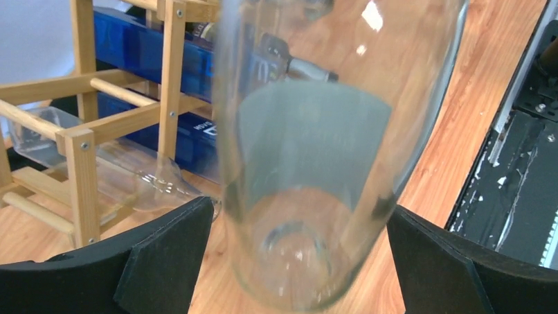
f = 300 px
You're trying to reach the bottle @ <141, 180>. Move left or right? Left.
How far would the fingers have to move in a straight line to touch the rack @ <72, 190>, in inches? 8.7 inches.
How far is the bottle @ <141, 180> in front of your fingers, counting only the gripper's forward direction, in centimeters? 10.3 centimeters.
